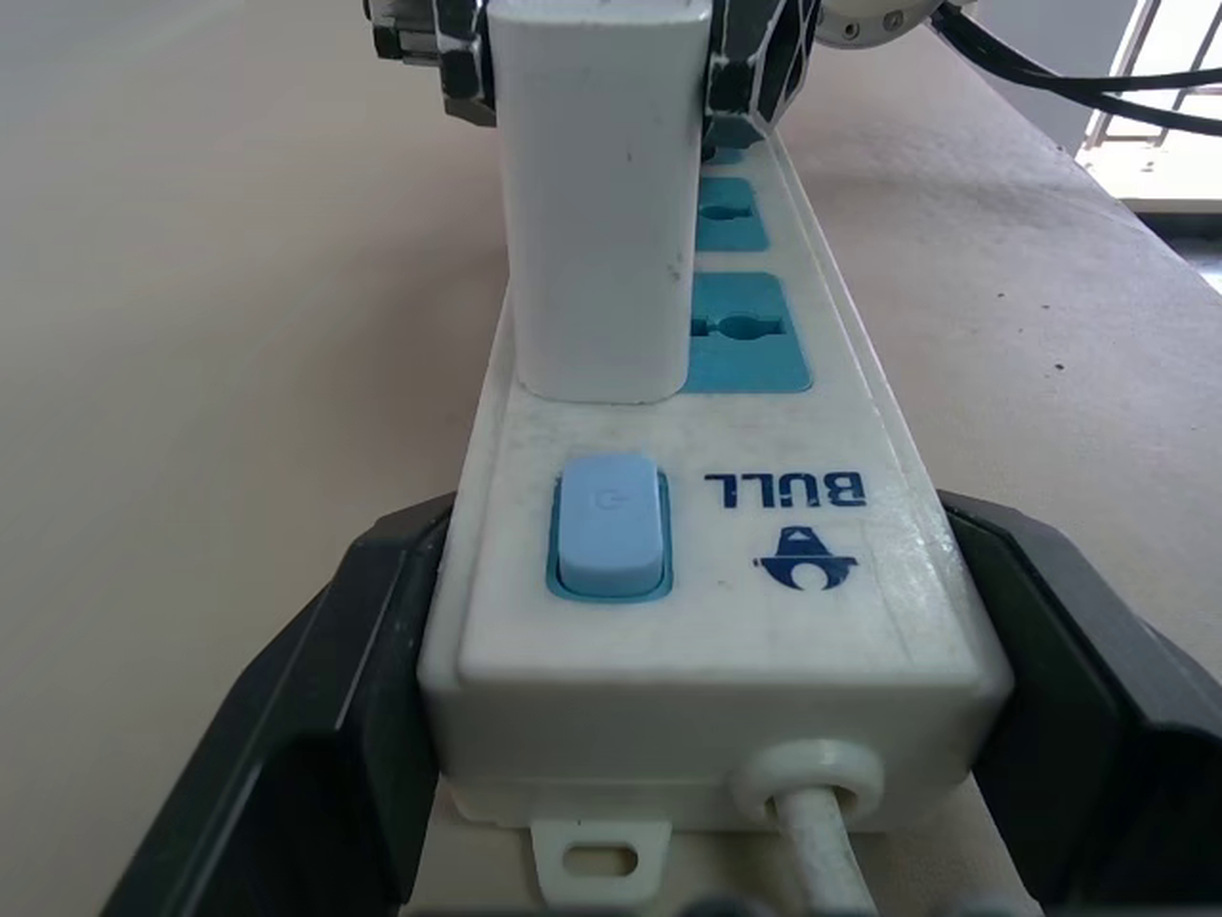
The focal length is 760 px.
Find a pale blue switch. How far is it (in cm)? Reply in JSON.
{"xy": [608, 524], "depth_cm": 7.7}
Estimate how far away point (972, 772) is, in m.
0.077
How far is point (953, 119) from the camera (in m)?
0.258
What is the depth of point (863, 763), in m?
0.071
